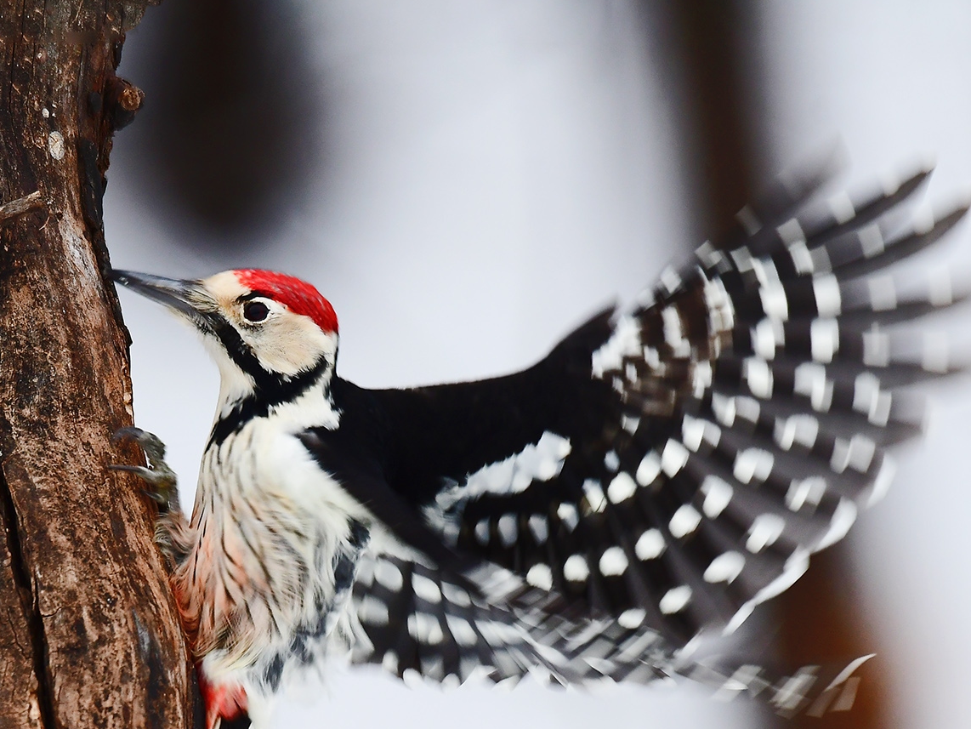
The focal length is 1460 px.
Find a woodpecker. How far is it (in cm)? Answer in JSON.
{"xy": [553, 469], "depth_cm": 42.9}
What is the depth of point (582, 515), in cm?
42.8
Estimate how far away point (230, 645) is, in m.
0.421
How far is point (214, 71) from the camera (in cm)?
59.9
